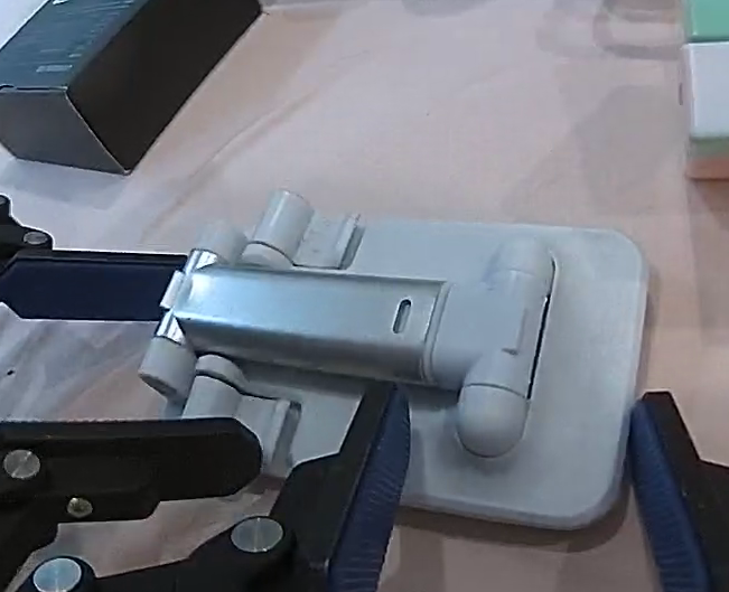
Give me the depth of pixel (417,503). Answer in a sentence. Pixel (417,503) appears at a camera distance of 12.6 cm.
Find the depth of pixel (293,330). Answer in a sentence. The camera sees pixel (293,330) at a depth of 13.8 cm.
pixel (217,415) vs pixel (20,426), which is further away
Answer in a sentence. Looking at pixel (217,415) and pixel (20,426), the one further back is pixel (217,415).
Give the depth of pixel (272,59) relative to the camera. Answer in a sentence. From the viewpoint of this photo, pixel (272,59) is 25.0 cm away.
checking depth order, pixel (145,369) or pixel (573,49) nearer the camera? Answer in a sentence. Looking at pixel (145,369) and pixel (573,49), what sits nearer the lens is pixel (145,369).
